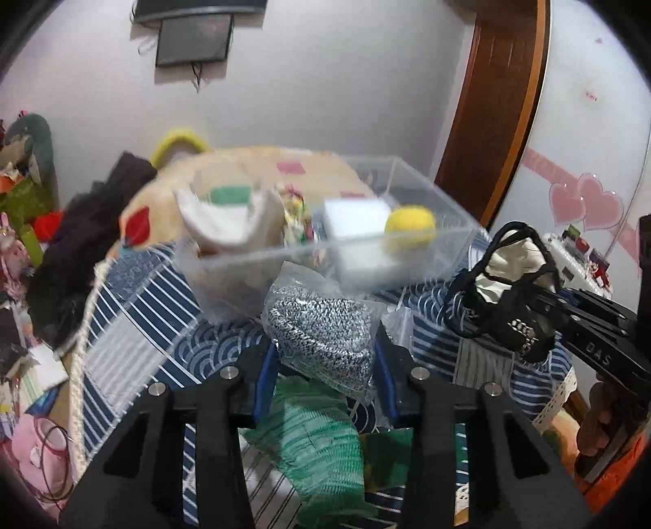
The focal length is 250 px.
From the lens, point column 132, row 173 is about 54.8 centimetres away.
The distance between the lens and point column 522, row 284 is 13.9 centimetres.
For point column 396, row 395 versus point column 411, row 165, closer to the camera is point column 396, row 395.
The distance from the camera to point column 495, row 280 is 15.2 centimetres.
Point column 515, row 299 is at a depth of 13.2 centimetres.
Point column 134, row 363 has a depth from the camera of 14.7 centimetres.
